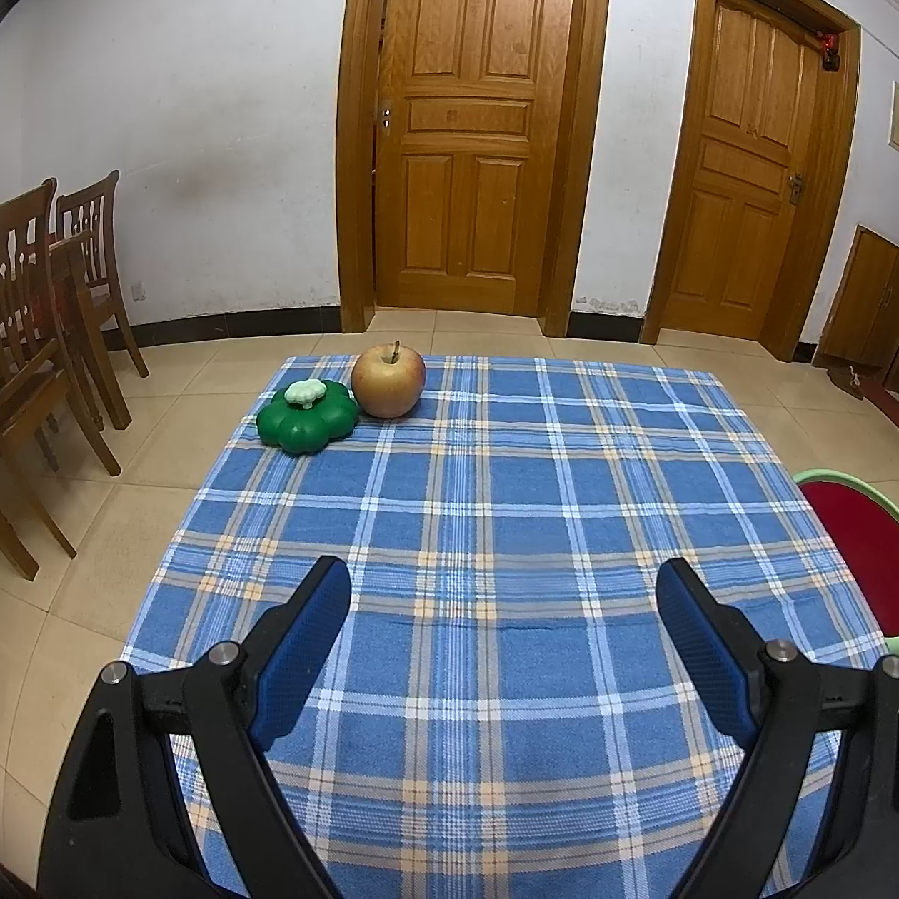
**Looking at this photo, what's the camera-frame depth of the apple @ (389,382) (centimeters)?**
36.9 cm

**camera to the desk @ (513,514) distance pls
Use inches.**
12.6 in

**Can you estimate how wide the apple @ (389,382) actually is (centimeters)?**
6.8 cm

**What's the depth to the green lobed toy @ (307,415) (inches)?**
13.8 in

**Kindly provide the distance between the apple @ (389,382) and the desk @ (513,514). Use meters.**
0.157 m

